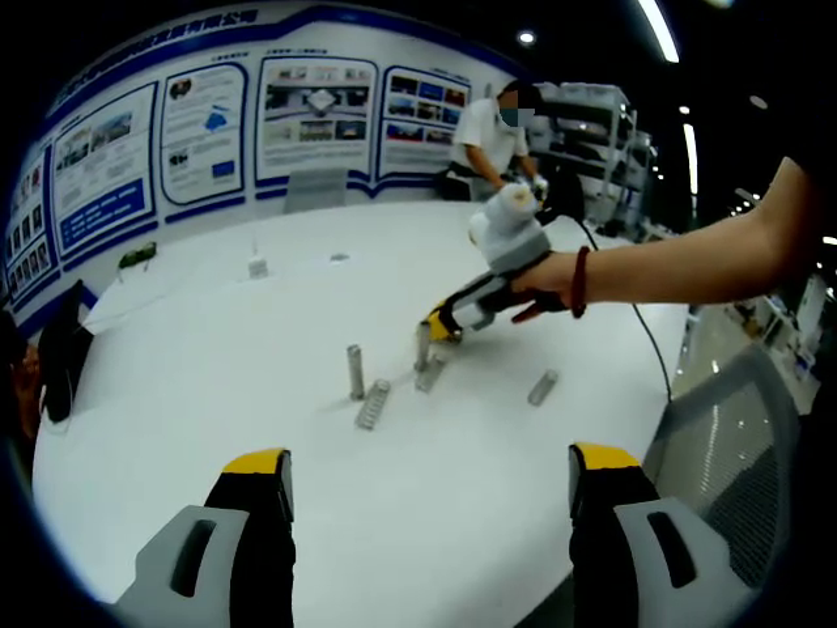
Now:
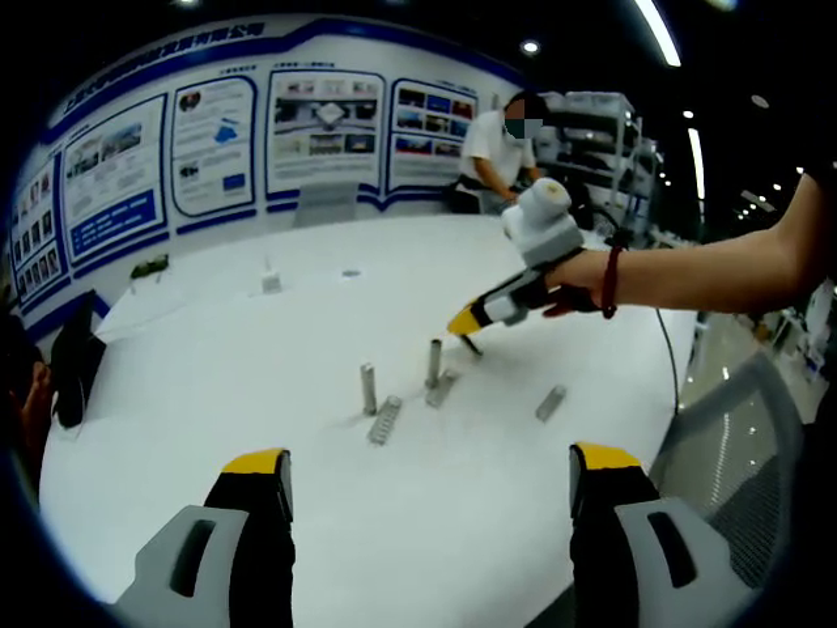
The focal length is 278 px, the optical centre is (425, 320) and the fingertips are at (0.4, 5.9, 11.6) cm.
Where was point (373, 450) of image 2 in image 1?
[362, 436]
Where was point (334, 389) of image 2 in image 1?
[320, 373]
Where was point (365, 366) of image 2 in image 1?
[352, 348]
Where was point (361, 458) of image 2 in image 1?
[350, 445]
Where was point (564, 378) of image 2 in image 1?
[555, 363]
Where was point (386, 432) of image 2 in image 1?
[374, 417]
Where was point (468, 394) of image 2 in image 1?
[459, 379]
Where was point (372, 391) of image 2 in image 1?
[359, 375]
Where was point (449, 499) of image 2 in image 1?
[441, 487]
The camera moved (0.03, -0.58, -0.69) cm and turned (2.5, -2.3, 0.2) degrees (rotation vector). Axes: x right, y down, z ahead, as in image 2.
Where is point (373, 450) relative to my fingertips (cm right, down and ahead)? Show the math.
Same point in image 1: (362, 436)
Lens distortion: small
Corrected for the turn = (362, 436) rotated by (-2.5, 2.3, -0.2) degrees = (373, 450)
Parallax in x = 373 − 373 = 0 px, too small to triangulate
Estimated depth ≈ 22.4 cm
Right of the camera ≈ -4.6 cm
Down from the camera ≈ 11.5 cm
Offset = (right, down, depth) − fingertips = (-4.6, 11.5, 22.4) − (0.4, 5.9, 11.6) = (-5.0, 5.6, 10.8) cm
Between the fingers? no
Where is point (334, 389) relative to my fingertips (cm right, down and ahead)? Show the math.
Same point in image 1: (320, 373)
Lens distortion: small
Corrected for the turn = (320, 373) rotated by (-2.5, 2.3, -0.2) degrees = (332, 385)
Parallax in y = 385 − 389 = -4 px, too small to triangulate
Estimated depth ≈ 28.6 cm
Right of the camera ≈ -10.0 cm
Down from the camera ≈ 7.5 cm
Offset = (right, down, depth) − fingertips = (-10.0, 7.5, 28.6) − (0.4, 5.9, 11.6) = (-10.4, 1.6, 17.0) cm
Between the fingers? no
